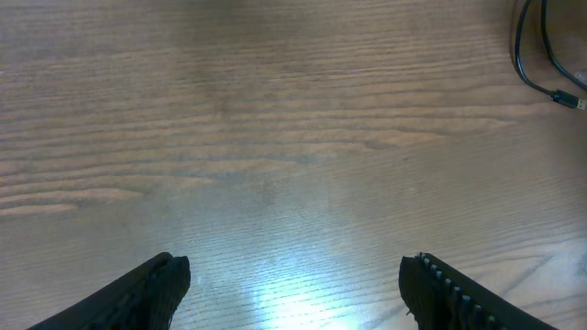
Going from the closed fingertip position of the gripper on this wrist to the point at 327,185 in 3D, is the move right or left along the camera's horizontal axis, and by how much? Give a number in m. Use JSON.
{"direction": "right", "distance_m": 0.037}

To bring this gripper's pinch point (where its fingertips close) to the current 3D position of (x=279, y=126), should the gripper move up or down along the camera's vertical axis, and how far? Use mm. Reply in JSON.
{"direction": "up", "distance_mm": 76}

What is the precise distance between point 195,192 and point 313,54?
193mm

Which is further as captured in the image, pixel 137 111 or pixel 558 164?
pixel 558 164

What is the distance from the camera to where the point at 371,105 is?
340 mm

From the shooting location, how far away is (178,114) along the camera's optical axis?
11.88 inches

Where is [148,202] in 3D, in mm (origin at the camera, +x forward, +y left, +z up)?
(298, 148, -37)

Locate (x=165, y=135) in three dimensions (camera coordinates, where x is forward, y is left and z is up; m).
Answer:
(0.300, 0.131, 0.030)

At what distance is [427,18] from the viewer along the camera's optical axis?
351 millimetres

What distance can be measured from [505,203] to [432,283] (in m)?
0.38

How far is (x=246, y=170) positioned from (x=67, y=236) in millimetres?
183

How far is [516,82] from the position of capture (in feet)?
1.23

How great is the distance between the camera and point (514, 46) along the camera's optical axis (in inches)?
14.71

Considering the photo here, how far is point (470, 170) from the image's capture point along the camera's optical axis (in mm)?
366

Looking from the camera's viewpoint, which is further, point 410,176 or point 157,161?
point 410,176

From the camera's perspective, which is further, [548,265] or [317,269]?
[548,265]

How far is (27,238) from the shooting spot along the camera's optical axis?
0.915 feet

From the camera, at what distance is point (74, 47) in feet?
0.93

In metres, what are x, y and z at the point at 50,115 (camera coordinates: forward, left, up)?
(0.281, 0.233, 0.048)

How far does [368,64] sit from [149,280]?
1.056 feet

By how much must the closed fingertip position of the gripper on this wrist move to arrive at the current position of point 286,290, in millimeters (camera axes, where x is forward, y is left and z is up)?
(231, 9, -103)

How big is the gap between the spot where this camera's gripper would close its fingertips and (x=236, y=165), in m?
0.23

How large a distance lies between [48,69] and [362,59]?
1.041 ft

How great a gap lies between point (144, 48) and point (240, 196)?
177 millimetres

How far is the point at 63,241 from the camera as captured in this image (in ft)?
0.93
